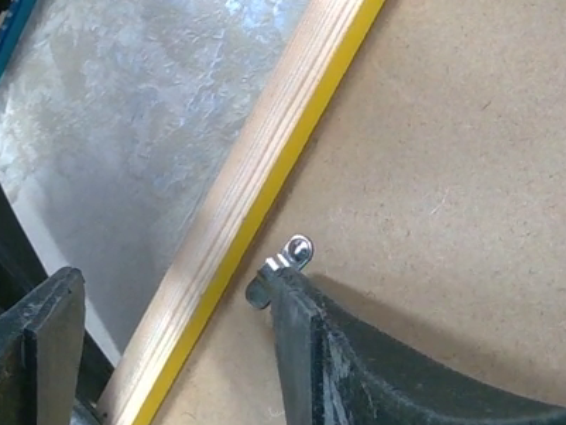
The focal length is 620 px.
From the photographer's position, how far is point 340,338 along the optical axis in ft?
0.325

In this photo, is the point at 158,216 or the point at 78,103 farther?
the point at 78,103

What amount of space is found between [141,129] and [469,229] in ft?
0.399

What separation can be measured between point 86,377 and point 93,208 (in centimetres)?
7.1

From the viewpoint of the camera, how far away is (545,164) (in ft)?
0.417

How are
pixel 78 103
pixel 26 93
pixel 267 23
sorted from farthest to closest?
pixel 26 93, pixel 78 103, pixel 267 23

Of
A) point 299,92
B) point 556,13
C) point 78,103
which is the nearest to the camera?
point 556,13

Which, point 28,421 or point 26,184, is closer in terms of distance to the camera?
point 28,421

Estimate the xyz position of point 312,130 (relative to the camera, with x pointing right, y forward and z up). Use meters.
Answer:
(0.007, 0.156, 0.020)

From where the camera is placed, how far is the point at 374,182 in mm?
147

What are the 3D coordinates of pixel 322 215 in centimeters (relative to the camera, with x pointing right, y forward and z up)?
(0.9, 15.3, -0.1)

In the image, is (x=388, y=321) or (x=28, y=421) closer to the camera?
(x=28, y=421)

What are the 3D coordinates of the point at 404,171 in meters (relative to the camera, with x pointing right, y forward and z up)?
(0.026, 0.143, 0.009)

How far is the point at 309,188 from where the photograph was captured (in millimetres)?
156

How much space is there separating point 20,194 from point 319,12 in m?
0.164

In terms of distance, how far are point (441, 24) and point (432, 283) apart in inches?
2.24

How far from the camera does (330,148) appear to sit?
0.154 metres

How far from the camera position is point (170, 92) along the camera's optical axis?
0.674 ft

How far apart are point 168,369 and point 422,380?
0.100 metres

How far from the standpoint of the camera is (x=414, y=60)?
14.5 cm

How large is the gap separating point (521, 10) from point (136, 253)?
5.25 inches

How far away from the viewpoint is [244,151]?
0.158 metres

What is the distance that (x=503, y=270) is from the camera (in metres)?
0.129
